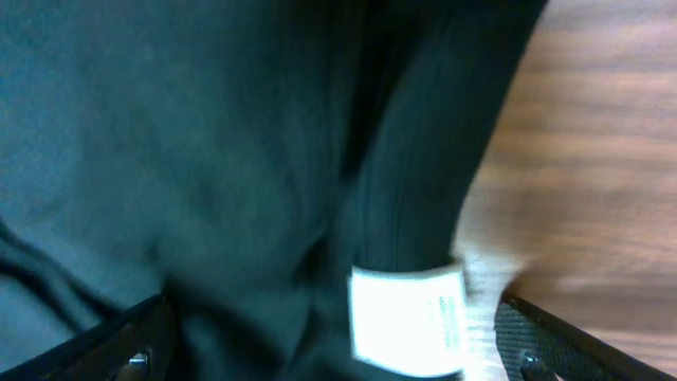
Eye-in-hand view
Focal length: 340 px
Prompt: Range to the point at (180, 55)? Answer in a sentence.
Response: I'd say 0.076 m.

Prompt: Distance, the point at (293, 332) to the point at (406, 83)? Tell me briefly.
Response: ~0.077 m

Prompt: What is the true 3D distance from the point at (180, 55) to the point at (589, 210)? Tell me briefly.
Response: Close to 0.101 m.

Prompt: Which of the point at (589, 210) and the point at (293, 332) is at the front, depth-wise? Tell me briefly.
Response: Should be the point at (589, 210).

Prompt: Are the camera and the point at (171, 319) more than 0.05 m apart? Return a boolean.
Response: true

